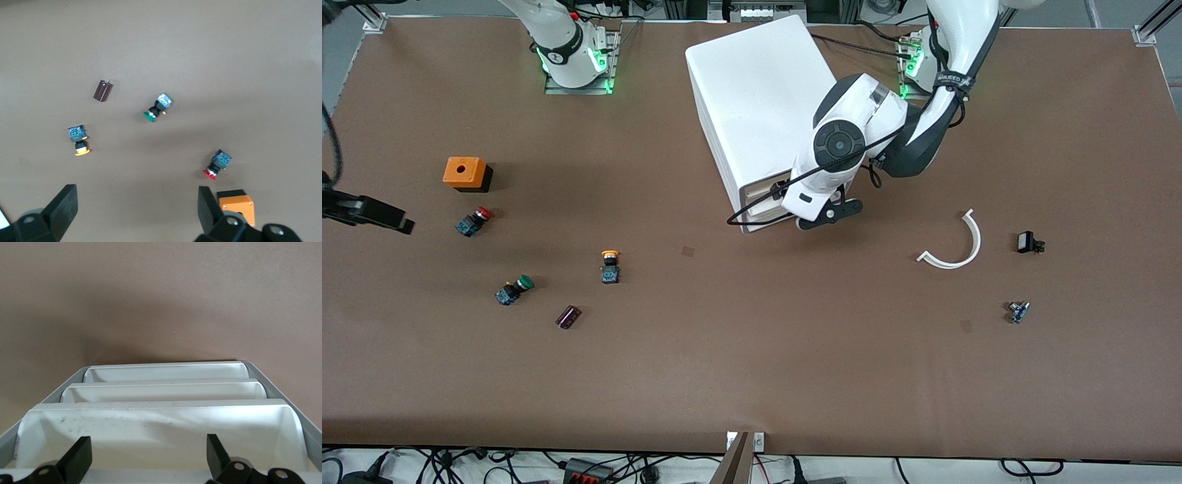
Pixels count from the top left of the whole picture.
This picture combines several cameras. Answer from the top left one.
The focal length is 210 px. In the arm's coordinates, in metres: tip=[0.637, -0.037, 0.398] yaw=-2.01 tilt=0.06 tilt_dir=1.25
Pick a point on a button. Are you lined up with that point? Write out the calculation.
Button: pixel (80, 140)
Where the gripper would land: (156, 118)
Error right in the picture ≈ -0.208 m
Error up in the picture ≈ -0.057 m
Picture right, in the arm's axes = (cos(yaw), sin(yaw)) = (cos(-2.01), sin(-2.01)) = (-0.425, -0.905)
Picture up, in the arm's axes = (-sin(yaw), cos(yaw)) = (0.905, -0.425)
Move = error right × picture right + error up × picture up = -0.208 × (-0.425, -0.905) + (-0.057) × (0.905, -0.425) = (0.037, 0.212) m
Target = tip + move = (0.637, -0.037) + (0.037, 0.212) = (0.674, 0.175) m
Length of the move = √(0.037² + 0.212²) = 0.215 m
Lined up (within 0.02 m)? 0.215 ≥ 0.02, so no
